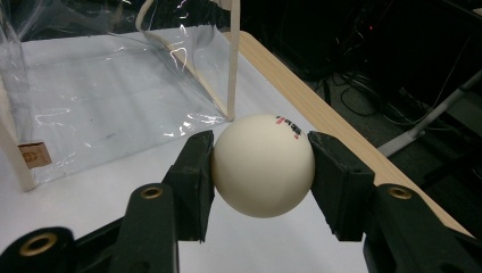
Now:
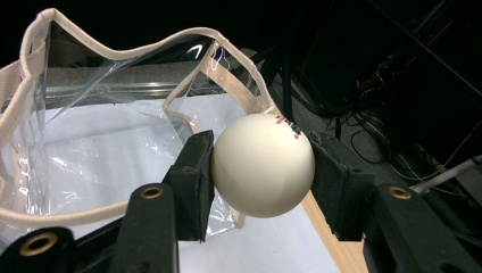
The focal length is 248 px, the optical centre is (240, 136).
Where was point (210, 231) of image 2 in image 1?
[201, 124]
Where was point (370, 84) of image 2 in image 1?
[350, 43]
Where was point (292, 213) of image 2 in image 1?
[282, 108]
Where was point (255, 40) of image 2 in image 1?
hidden
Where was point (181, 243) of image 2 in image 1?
[172, 134]
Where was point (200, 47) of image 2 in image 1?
out of view
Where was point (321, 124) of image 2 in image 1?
[309, 88]
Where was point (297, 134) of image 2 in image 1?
on the gripper
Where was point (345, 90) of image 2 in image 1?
[326, 49]
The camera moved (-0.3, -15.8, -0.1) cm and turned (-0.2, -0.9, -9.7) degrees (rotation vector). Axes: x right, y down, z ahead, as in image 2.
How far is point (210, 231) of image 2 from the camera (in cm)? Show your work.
In image 1: (201, 124)
Lens distortion: small
With the camera's turn undone = (201, 124) rotated by (0.2, 0.9, 9.7) degrees = (208, 117)
Shift in y = 117 - 231 = -114 px
Pixels from centre = 117 - 136 = -19 px
Depth = (focal length * move down - pixels from centre * move ahead) / shift = (248 * (-15.8) - (-19) * (-0.1)) / (-114) = (-3918.4 - 1.9) / (-114) = -3920.3 / (-114) = 34.4 cm
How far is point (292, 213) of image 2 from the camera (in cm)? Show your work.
In image 1: (282, 108)
Lens distortion: small
With the camera's turn undone = (282, 108) rotated by (0.2, 0.9, 9.7) degrees = (290, 115)
Shift in y = 115 - 213 = -98 px
Pixels from centre = 115 - 136 = -21 px
Depth = (focal length * move down - pixels from centre * move ahead) / shift = (248 * (-15.8) - (-21) * (-0.1)) / (-98) = (-3918.4 - 2.1) / (-98) = -3920.5 / (-98) = 40.0 cm
